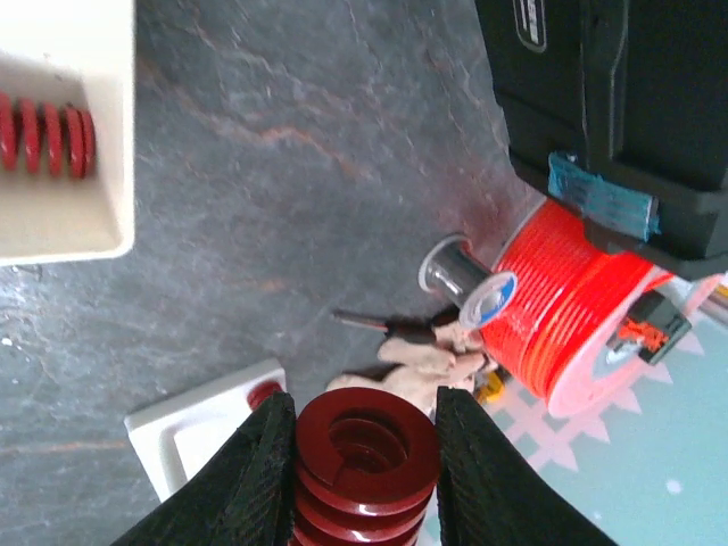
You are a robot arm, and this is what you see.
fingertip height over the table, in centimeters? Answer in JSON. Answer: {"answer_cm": 19.3}
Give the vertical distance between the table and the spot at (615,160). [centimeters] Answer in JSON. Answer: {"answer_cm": 10.5}
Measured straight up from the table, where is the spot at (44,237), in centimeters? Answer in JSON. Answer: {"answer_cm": 5.6}
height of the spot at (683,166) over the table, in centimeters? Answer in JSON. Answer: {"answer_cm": 14.1}
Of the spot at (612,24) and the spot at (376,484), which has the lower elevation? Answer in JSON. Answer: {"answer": "spot at (612,24)"}
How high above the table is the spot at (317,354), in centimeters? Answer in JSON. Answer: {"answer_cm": 0.0}
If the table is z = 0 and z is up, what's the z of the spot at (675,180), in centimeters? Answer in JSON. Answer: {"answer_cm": 13.9}
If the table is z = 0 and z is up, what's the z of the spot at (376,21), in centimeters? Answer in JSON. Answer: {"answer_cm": 0.0}
